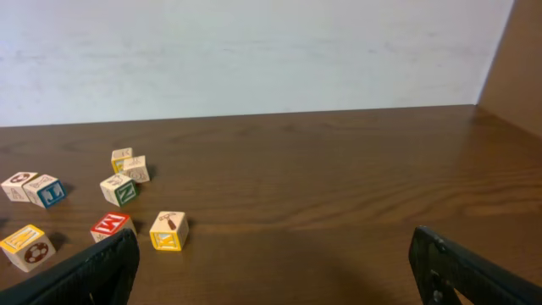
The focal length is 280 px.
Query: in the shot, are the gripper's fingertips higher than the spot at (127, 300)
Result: Yes.
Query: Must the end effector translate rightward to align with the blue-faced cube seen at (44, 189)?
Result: No
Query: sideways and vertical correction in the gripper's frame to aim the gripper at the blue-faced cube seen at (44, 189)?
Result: You'd move 29.3 cm to the left and 12.1 cm down.
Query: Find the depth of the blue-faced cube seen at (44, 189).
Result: 35.4 cm or so.
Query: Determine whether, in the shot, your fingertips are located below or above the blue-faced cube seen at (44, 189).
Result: In the shot, the fingertips are below the blue-faced cube seen at (44, 189).
